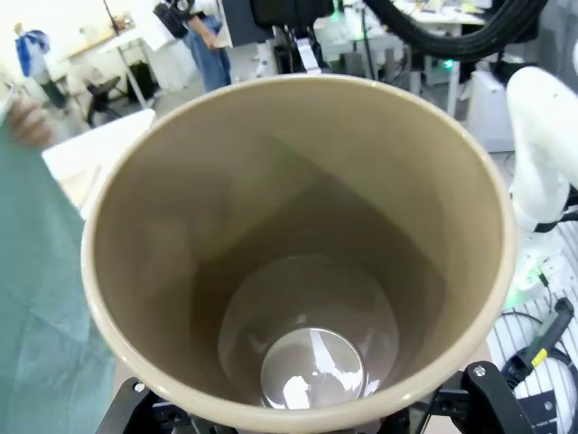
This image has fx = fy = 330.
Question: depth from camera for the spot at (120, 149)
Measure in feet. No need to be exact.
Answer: The depth is 3 ft.

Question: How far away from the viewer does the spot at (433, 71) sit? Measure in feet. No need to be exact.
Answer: That's 8 ft.

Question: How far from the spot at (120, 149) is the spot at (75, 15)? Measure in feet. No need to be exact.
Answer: Close to 12 ft.

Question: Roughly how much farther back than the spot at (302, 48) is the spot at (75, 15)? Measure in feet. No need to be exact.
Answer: 9 ft farther.

